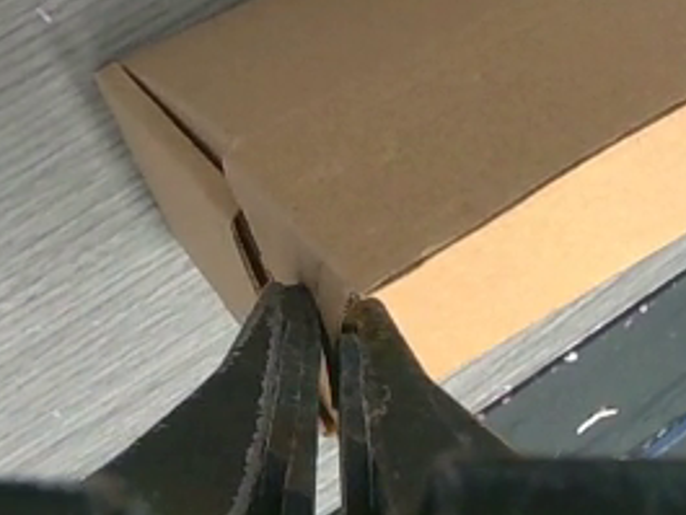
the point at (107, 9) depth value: 23.0 centimeters
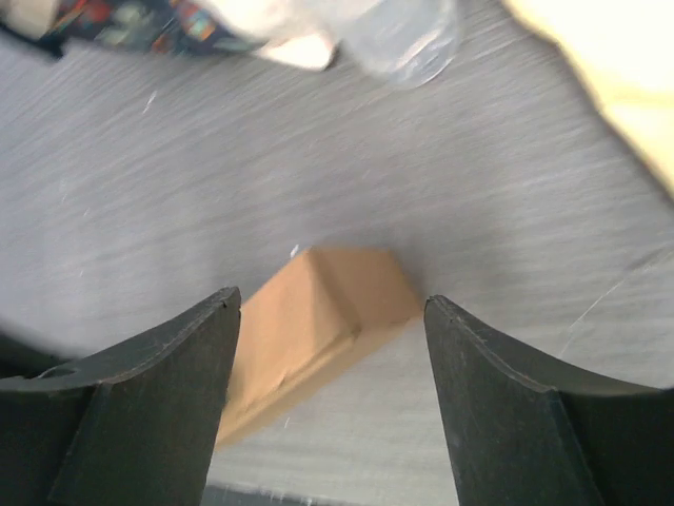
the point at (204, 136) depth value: 37.8 centimeters
